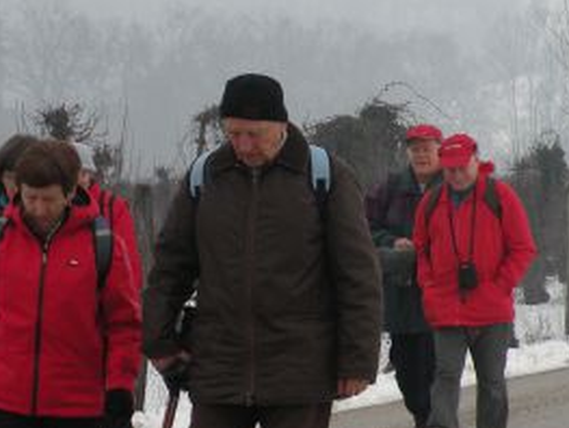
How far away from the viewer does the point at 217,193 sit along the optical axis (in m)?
5.28

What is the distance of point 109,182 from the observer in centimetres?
1979

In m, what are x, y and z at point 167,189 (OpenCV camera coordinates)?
(-3.52, -0.75, 46.69)

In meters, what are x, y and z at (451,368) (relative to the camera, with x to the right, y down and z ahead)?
(1.01, 0.94, 9.40)

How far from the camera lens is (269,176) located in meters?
5.24

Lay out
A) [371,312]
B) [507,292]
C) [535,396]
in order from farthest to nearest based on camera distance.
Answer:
[535,396]
[507,292]
[371,312]

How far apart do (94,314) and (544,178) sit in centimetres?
4511

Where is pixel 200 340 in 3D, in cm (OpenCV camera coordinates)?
(-29, 43, 529)

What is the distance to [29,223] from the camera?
5457 mm

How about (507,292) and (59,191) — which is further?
(507,292)

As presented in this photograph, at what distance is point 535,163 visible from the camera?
5130 centimetres

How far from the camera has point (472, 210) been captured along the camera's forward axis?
9438 mm

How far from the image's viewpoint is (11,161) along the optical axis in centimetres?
636

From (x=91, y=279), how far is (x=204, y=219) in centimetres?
48

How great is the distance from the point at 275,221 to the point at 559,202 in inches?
1763

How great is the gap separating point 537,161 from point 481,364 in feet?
138

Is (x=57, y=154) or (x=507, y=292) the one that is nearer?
(x=57, y=154)

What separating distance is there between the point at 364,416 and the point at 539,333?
2116 cm

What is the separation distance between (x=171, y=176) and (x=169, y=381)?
49.5 m

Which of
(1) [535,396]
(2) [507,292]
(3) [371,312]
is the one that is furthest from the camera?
(1) [535,396]

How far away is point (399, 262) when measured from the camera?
9433 mm

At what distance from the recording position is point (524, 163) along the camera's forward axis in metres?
52.0

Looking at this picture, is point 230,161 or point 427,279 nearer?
point 230,161
